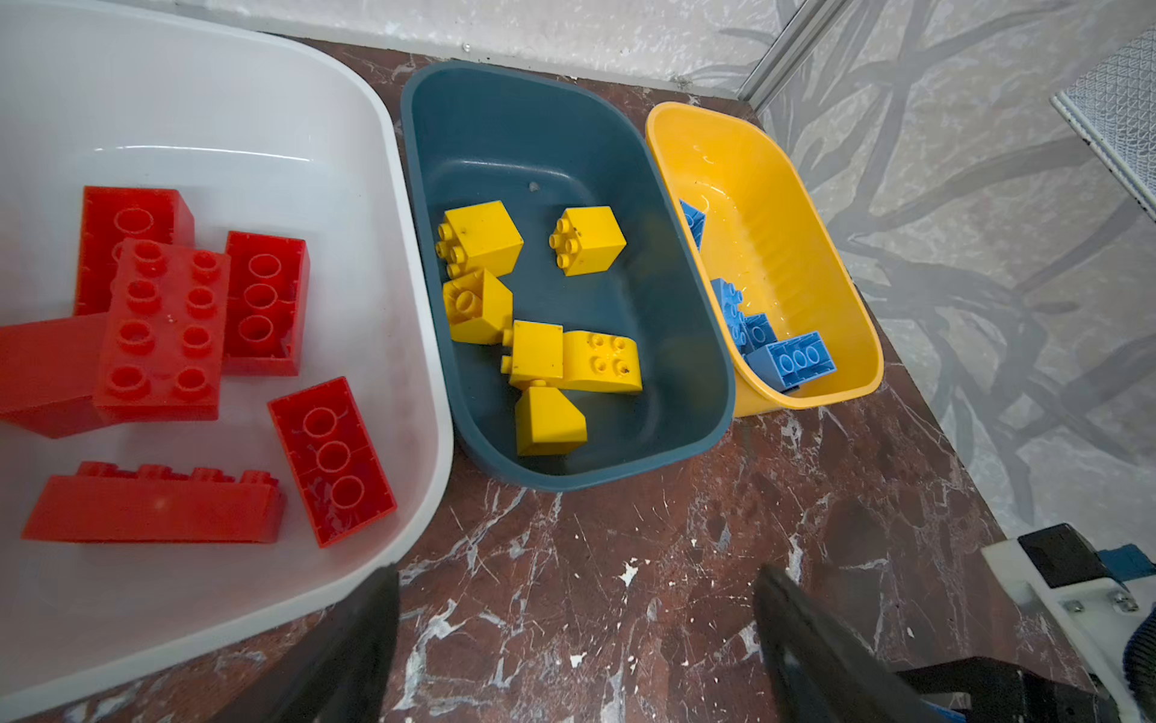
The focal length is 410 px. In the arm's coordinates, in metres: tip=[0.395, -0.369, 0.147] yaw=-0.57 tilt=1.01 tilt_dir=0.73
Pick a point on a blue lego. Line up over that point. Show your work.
Blue lego: pixel (792, 363)
Going straight down, the gripper lands at: (468, 594)
Error right in the picture ~ 0.207 m
Error up in the picture ~ 0.134 m
Picture right, in the arm's axes = (cos(yaw), sin(yaw)) = (cos(-0.57), sin(-0.57)) = (0.842, -0.540)
Picture up, in the arm's axes = (-sin(yaw), cos(yaw)) = (0.540, 0.842)
Move = error right * picture right + error up * picture up = 0.207 * (0.842, -0.540) + 0.134 * (0.540, 0.842) = (0.247, 0.001) m
Goal = tip + move = (0.395, -0.369) + (0.247, 0.001) = (0.642, -0.368) m
Distance to move = sqrt(0.247**2 + 0.001**2) = 0.247 m
Lined up to begin with (within 0.02 m)? 0.247 >= 0.02, so no
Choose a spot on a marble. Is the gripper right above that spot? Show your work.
Marble: pixel (575, 600)
Going straight down, the gripper lands at: (468, 594)
Error right in the picture ~ 0.058 m
Error up in the picture ~ -0.004 m
Picture right, in the arm's axes = (cos(yaw), sin(yaw)) = (cos(-0.57), sin(-0.57)) = (0.842, -0.540)
Picture up, in the arm's axes = (-sin(yaw), cos(yaw)) = (0.540, 0.842)
Move = error right * picture right + error up * picture up = 0.058 * (0.842, -0.540) + (-0.004) * (0.540, 0.842) = (0.047, -0.035) m
Goal = tip + move = (0.395, -0.369) + (0.047, -0.035) = (0.442, -0.404) m
Distance to move = sqrt(0.047**2 + (-0.035)**2) = 0.059 m
Lined up (within 0.02 m)? 0.059 >= 0.02, so no
